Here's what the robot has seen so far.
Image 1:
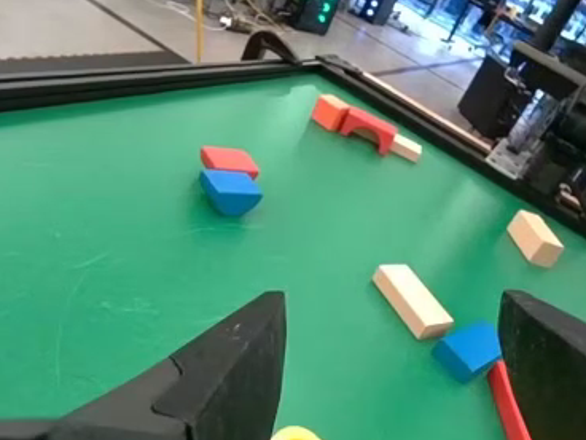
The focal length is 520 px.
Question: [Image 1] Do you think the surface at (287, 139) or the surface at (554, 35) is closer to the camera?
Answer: I'd say the surface at (287, 139).

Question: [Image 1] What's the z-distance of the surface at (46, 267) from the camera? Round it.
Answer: I'd estimate 28 cm.

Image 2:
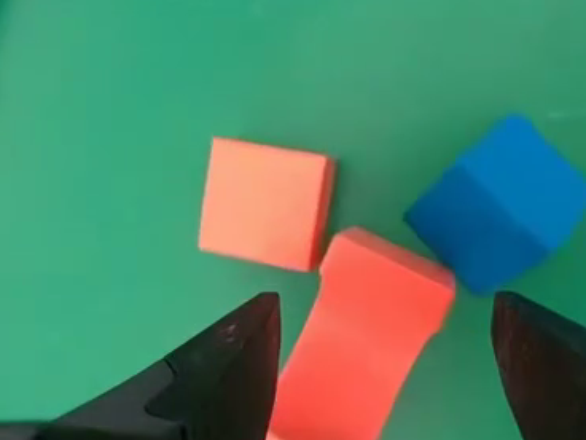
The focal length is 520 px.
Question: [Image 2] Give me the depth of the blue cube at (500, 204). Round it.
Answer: Maybe 11 cm.

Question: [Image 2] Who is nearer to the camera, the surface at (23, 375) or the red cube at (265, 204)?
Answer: Pretty sure it's the red cube at (265, 204).

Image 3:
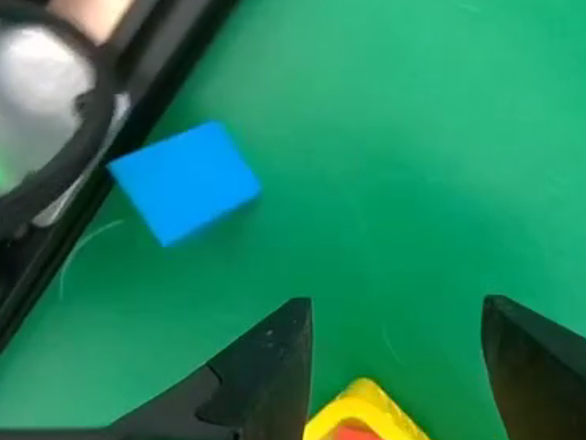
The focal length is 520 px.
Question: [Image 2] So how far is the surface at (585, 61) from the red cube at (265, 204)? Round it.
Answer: My estimate is 8 cm.

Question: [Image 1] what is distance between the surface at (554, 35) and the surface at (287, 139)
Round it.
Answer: Just about 87 cm.

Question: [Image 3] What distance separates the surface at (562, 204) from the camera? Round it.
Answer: Roughly 15 cm from the viewpoint.

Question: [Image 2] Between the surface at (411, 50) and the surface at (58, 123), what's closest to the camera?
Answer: Closer: the surface at (411, 50)

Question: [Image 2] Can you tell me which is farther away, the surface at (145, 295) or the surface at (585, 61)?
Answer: The surface at (145, 295) is deeper.

